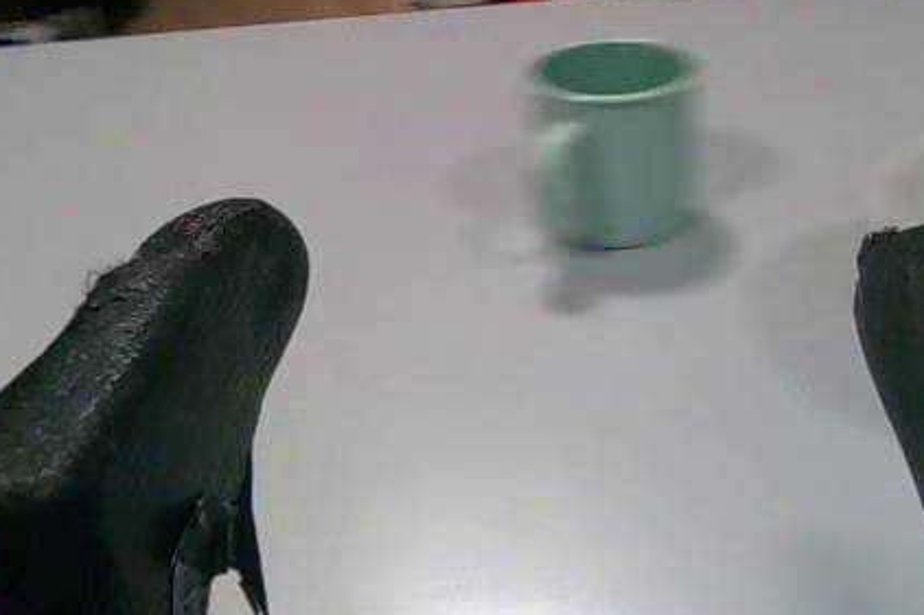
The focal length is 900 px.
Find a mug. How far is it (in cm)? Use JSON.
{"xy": [614, 145], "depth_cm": 39.1}
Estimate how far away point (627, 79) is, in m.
0.44
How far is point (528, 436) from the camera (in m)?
0.31
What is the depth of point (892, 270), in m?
0.09
